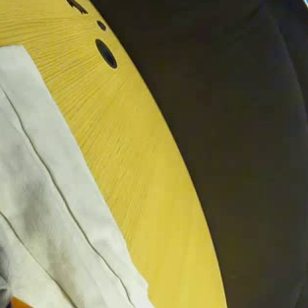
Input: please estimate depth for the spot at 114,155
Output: 33.2 centimetres
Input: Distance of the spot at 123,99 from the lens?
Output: 44.4 centimetres
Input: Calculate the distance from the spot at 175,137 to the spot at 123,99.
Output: 25.4 centimetres
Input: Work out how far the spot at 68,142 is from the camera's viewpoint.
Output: 23.4 centimetres
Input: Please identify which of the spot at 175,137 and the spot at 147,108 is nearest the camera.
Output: The spot at 147,108
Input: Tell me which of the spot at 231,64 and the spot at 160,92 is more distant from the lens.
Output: The spot at 160,92
